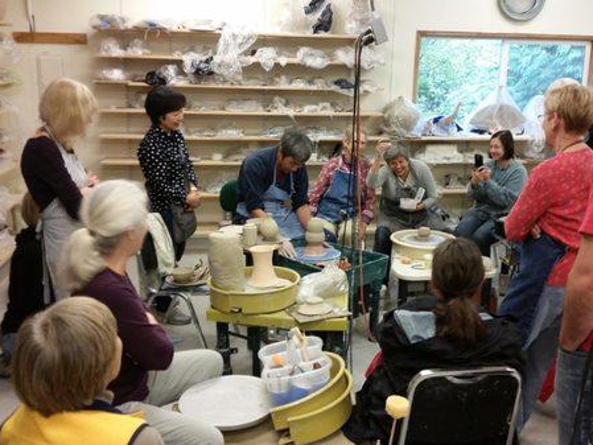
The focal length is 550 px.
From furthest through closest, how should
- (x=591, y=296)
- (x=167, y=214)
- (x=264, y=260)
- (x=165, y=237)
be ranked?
(x=167, y=214)
(x=165, y=237)
(x=264, y=260)
(x=591, y=296)

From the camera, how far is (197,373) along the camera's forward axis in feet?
6.67

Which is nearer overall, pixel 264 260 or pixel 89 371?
pixel 89 371

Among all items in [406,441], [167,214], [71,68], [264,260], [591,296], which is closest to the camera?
[591,296]

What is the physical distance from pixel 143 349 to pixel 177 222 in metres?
1.76

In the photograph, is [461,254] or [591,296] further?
[461,254]

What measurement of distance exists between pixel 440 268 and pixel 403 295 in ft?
4.52

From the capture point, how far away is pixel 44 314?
3.94 ft

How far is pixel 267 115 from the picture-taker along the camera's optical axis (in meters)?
5.18

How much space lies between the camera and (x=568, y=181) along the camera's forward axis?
1841mm

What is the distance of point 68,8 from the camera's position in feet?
16.2

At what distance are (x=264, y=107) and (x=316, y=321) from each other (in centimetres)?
339

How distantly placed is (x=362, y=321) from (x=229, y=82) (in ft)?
8.39

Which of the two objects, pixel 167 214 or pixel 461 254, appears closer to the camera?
pixel 461 254

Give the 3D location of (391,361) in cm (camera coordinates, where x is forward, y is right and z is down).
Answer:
(173, 30, 44)

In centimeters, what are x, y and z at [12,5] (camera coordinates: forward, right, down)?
(492, -245, -187)

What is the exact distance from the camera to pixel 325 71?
521cm

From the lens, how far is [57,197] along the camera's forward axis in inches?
94.2

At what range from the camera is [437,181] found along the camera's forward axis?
5.49 m

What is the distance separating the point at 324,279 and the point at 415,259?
986 millimetres

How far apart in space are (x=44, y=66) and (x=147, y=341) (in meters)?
4.21

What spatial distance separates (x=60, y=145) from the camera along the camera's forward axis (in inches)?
94.5

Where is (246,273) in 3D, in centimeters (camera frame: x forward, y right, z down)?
(252, -23, 23)
